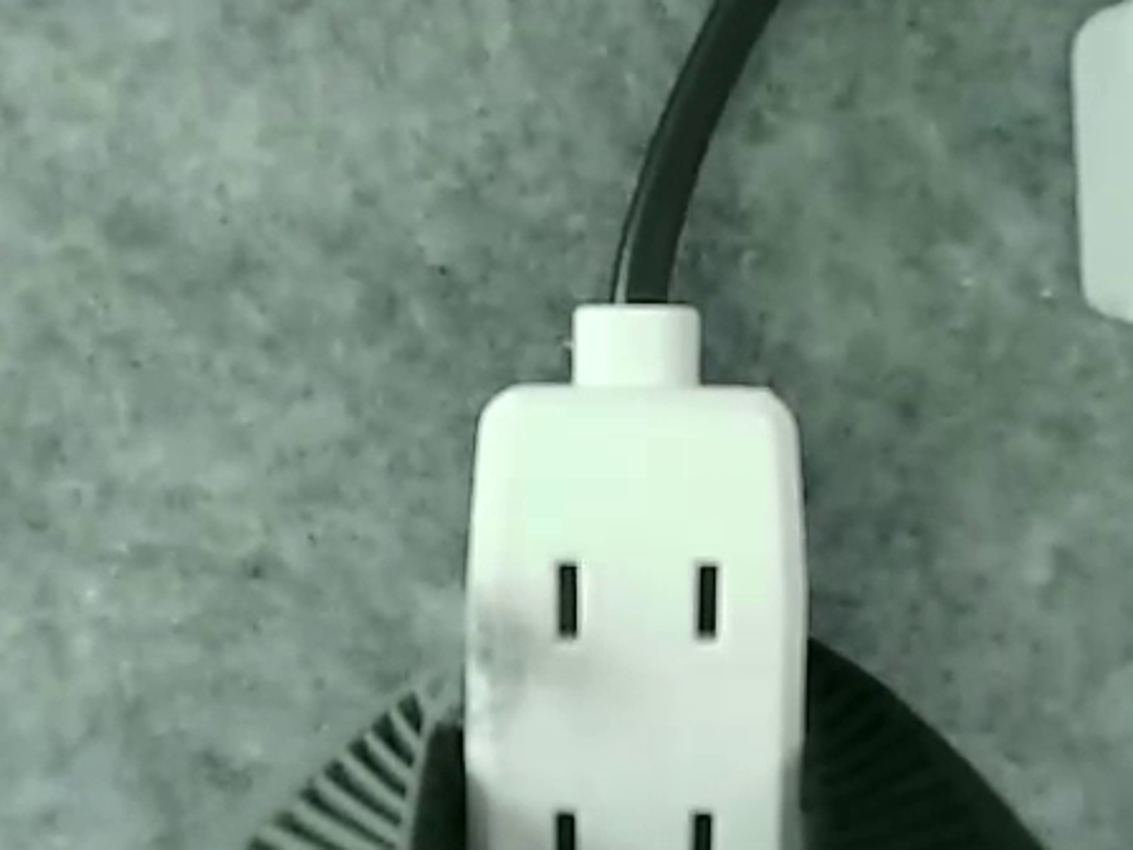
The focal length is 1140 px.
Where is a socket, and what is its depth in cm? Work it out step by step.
Position in the image: (636, 529)
Endpoints: (466, 624), (802, 624)
Span in pixels = 802 - 466 = 336 px
Physical span ~ 2.9 cm
Distance from the camera = focal length * physical span / span in pixels = 1140 * 2.9 / 336 = 9.8 cm
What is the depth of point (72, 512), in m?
0.116
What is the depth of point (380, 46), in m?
0.108
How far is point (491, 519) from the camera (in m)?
0.097
